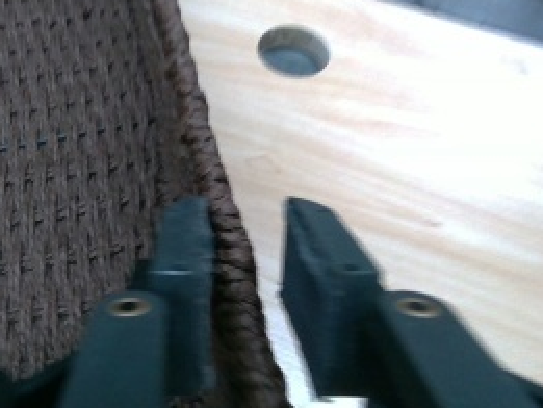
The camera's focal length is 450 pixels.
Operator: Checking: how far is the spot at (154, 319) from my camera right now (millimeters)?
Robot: about 67 mm
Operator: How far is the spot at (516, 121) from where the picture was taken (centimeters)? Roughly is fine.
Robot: about 32 cm
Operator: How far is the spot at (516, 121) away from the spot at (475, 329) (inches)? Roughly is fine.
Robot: about 6 in
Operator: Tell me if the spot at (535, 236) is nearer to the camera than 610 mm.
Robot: yes
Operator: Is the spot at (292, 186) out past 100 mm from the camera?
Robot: yes
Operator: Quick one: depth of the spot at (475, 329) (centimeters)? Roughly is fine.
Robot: about 24 cm
